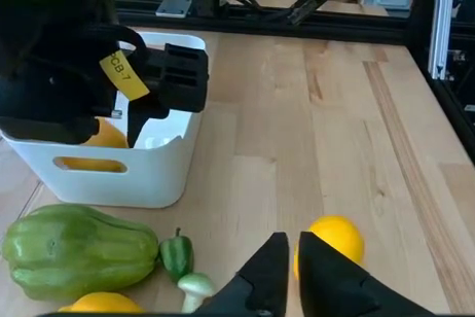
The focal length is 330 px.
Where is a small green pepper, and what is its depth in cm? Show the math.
Pixel: (177, 257)
Opposite edges: (169, 239), (188, 273)
Span in the image = √((188 − 169)² + (273 − 239)²) = 39 px
Physical span ≈ 3.0 cm
Depth = focal length × physical span / span in the image = 330 × 3.0 / 39 = 25.4 cm
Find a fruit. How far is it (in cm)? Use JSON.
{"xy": [79, 252], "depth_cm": 22.5}
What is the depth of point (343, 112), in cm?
43.4
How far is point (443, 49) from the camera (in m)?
0.506
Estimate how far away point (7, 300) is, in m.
0.249
